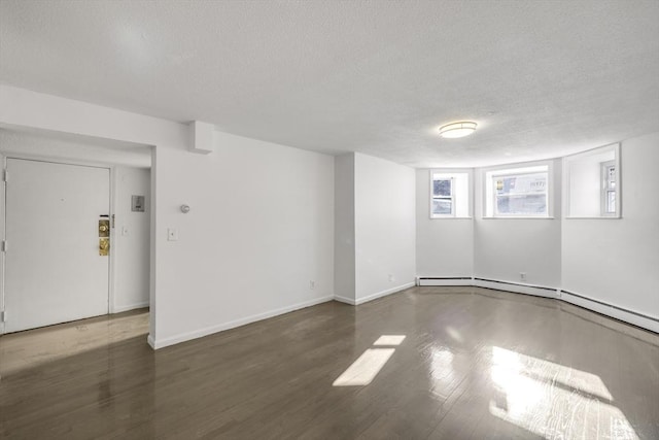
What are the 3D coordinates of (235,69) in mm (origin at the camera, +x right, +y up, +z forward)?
(-662, 1056, 2133)

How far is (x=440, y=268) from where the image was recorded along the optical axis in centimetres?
609

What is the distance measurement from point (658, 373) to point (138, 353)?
476 cm

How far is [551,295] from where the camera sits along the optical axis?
5.21m

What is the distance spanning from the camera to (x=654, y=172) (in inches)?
144

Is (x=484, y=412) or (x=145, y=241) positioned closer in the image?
(x=484, y=412)

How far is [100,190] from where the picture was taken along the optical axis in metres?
4.29

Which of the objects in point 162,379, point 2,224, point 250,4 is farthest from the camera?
point 2,224

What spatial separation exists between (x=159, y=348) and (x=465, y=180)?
19.2 feet

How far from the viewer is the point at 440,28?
65.1 inches

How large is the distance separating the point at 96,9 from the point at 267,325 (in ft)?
11.0

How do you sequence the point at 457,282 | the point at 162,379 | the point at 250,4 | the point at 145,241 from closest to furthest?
1. the point at 250,4
2. the point at 162,379
3. the point at 145,241
4. the point at 457,282

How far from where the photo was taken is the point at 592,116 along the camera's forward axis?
308cm

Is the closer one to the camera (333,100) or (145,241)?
(333,100)

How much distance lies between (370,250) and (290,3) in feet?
12.9

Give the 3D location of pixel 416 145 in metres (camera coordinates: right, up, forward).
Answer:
(1.22, 1.04, 4.26)

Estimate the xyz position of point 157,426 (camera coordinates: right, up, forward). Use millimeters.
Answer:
(-1114, -1330, 1961)

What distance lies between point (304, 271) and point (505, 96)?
331cm

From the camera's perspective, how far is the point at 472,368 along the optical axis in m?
2.72

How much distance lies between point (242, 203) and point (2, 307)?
3000 mm

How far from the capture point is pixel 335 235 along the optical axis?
4.97 m

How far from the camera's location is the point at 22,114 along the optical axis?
2438mm

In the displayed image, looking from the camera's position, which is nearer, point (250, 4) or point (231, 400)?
point (250, 4)
